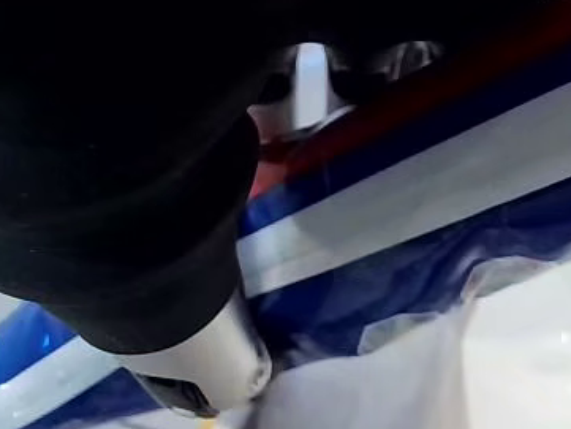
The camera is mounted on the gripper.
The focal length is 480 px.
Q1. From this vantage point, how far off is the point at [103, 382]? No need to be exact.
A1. approx. 115 mm

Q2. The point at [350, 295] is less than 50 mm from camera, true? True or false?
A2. false

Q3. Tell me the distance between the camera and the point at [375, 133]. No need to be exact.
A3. approx. 87 mm

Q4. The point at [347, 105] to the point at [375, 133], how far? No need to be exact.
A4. approx. 19 mm

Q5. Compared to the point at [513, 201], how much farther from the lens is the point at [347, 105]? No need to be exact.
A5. approx. 21 mm

